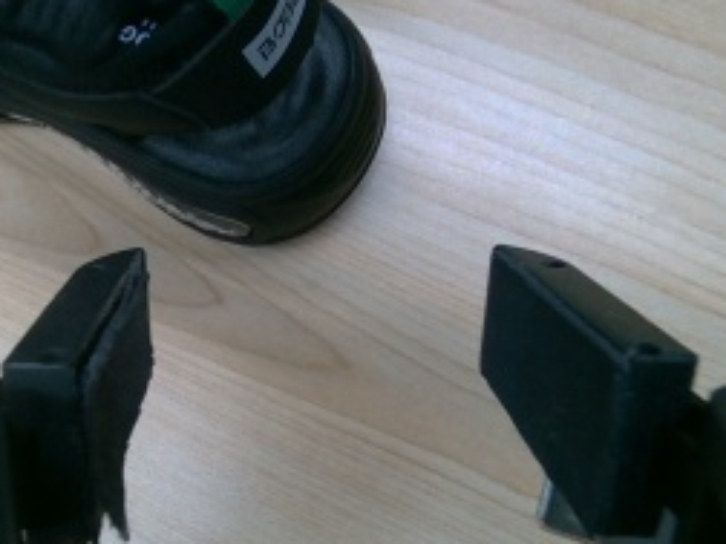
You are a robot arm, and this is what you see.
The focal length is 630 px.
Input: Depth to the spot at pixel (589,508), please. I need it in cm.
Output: ~8.1 centimeters
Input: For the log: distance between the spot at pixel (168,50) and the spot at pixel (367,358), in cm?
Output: ~10.2 centimeters
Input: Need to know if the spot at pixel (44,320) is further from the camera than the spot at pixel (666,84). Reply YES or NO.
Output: NO
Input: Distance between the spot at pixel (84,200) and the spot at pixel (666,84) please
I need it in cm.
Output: ~17.4 centimeters
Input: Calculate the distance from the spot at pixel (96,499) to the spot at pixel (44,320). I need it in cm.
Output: ~2.2 centimeters
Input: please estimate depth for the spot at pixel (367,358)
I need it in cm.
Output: ~17.5 centimeters
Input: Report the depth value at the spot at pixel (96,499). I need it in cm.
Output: ~6.8 centimeters
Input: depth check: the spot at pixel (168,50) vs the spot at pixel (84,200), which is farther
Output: The spot at pixel (84,200)
